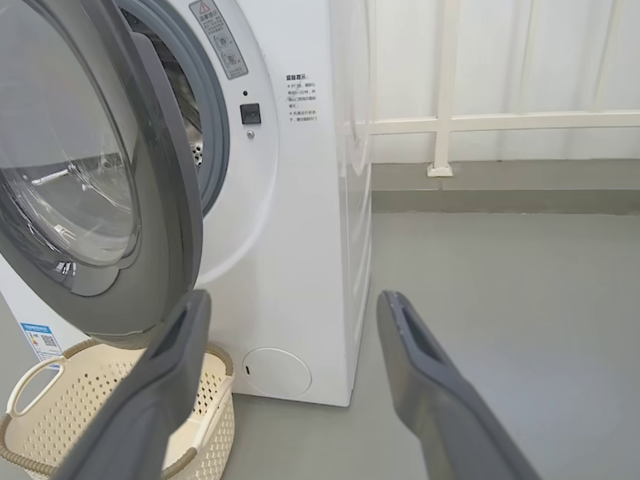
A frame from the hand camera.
<question>Camera-to-pixel 151,283 range?</question>
<answer>around 0.354 m</answer>
<question>Camera-to-pixel 481,108 range?</question>
<answer>around 1.119 m</answer>
<question>Camera-to-pixel 578,441 range?</question>
<answer>around 0.552 m</answer>
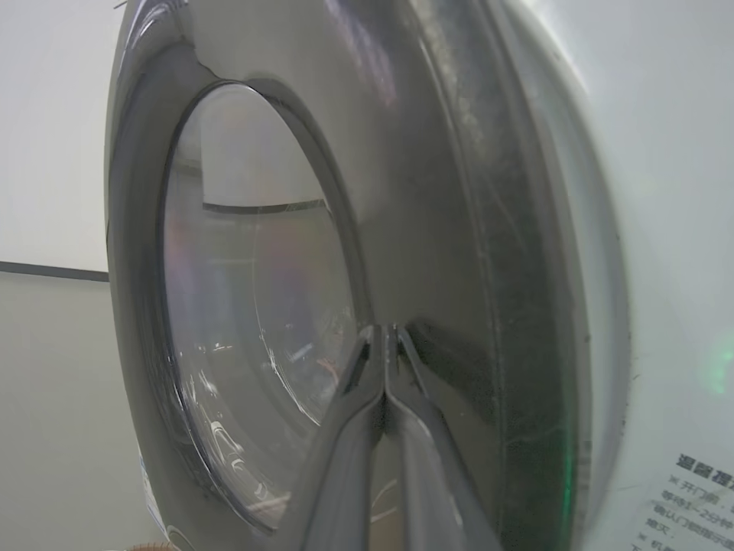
<question>Camera-to-pixel 686,474 range?</question>
<answer>around 0.088 m</answer>
<question>Camera-to-pixel 36,516 range?</question>
<answer>around 0.501 m</answer>
<question>Camera-to-pixel 733,316 range?</question>
<answer>around 0.080 m</answer>
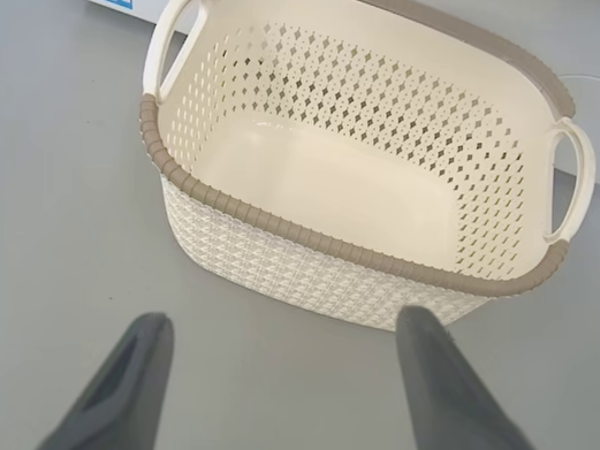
<question>Camera-to-pixel 181,267 range?</question>
<answer>around 0.403 m</answer>
<question>Camera-to-pixel 392,228 range?</question>
<answer>around 0.464 m</answer>
<question>Camera-to-pixel 88,187 range?</question>
<answer>around 0.416 m</answer>
